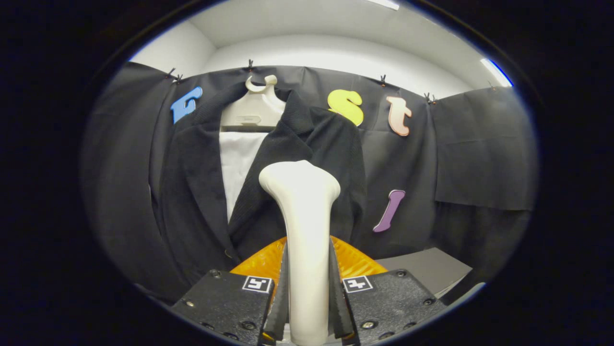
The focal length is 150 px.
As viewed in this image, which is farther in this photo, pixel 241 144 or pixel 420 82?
pixel 420 82

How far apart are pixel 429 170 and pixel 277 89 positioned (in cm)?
95.3

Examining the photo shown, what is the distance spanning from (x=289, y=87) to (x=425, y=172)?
3.177 ft

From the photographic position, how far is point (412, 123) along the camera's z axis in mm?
755

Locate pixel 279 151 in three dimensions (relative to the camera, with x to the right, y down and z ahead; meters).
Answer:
(-0.045, -0.040, 0.216)

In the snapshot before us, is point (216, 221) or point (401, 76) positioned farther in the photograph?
point (401, 76)

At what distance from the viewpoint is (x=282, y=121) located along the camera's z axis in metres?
0.23

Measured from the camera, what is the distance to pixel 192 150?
0.18m

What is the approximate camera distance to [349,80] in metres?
0.72

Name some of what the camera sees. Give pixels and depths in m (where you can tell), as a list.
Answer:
- pale hanger [254,108]
- dark jacket [307,144]: 0.229 m

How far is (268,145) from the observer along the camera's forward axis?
0.704 feet

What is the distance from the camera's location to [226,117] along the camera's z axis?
0.763 ft

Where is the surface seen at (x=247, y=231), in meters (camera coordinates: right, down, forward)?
(-0.096, 0.095, 0.203)

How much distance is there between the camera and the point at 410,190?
2.547 feet

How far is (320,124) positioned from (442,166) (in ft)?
2.89

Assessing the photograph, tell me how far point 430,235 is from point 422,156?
63.6cm

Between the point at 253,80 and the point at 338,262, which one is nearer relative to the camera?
the point at 338,262

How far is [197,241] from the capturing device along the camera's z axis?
7.25 inches
